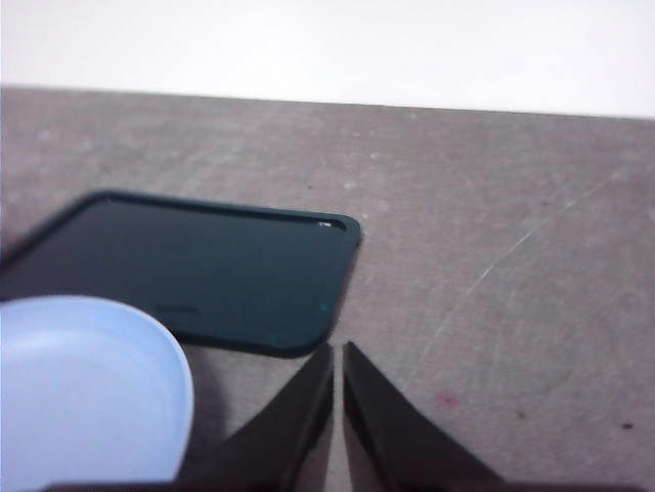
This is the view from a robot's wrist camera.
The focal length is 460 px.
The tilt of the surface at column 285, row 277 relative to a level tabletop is 1°.
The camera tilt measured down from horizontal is 33°.
